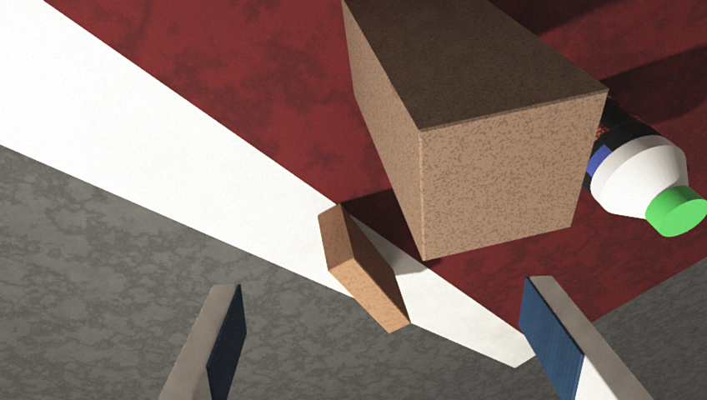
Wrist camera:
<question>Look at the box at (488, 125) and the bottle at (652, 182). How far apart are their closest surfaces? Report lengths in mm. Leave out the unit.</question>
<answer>93</answer>
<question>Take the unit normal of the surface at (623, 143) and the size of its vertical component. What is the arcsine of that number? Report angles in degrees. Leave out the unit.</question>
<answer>1</answer>
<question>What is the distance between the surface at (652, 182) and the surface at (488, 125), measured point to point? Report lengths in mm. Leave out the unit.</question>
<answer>184</answer>
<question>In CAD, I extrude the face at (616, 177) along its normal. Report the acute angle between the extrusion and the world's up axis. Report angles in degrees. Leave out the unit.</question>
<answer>58</answer>
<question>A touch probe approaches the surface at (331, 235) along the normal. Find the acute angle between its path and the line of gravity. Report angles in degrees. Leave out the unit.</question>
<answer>90</answer>
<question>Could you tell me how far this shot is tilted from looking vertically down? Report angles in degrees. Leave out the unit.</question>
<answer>41</answer>
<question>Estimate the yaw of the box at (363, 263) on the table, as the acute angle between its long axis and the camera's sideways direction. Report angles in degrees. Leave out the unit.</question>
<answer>62</answer>
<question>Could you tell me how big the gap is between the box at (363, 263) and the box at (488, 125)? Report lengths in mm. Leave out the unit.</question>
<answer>96</answer>
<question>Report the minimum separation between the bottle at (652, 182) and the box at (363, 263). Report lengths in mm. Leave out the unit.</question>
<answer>166</answer>
